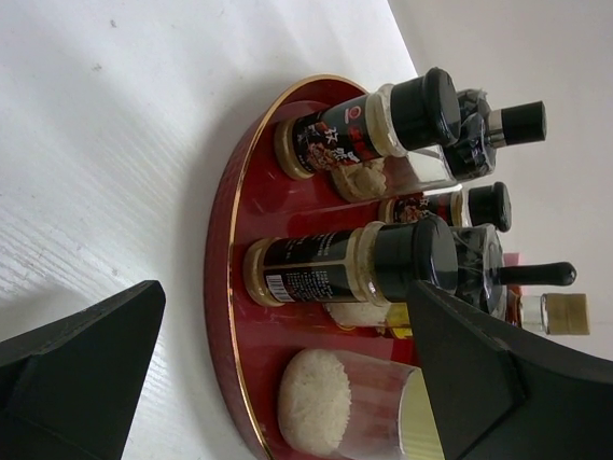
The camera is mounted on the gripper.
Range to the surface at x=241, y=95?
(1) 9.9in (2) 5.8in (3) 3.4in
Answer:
1
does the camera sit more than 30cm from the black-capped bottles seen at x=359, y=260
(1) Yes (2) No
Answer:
2
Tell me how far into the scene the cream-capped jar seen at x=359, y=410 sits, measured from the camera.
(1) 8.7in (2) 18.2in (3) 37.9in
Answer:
1
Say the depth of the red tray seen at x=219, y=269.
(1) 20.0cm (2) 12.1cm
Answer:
1
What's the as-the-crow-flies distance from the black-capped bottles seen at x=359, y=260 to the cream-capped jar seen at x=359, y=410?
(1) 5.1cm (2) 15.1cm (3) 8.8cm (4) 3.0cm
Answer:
3
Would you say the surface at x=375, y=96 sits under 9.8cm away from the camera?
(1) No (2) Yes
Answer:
1
